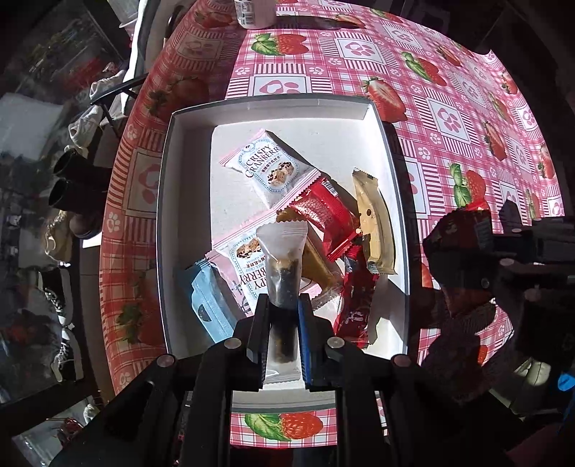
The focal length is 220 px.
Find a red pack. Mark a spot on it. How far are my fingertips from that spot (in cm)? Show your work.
Where the fingertips would meet: at (281, 302), depth ≈ 13.1 cm
Red pack: at (321, 212), depth ≈ 17.5 cm
Ahead = object depth − fingertip depth = 17.5 − 13.1 = 4.4 cm
Right of the fingertips ≈ 3.2 cm
Down from the fingertips ≈ -6.1 cm
Distance = √(ahead² + right² + down²) = √(4.4² + 3.2² + (-6.1)²) = 8.2 cm
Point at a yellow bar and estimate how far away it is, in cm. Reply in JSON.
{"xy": [373, 230], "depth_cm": 17.1}
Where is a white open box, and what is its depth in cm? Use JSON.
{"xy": [272, 104], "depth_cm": 18.9}
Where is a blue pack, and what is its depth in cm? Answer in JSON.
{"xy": [210, 305], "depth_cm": 17.8}
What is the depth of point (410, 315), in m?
0.193
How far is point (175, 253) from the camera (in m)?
0.190
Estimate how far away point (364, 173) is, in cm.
19.1
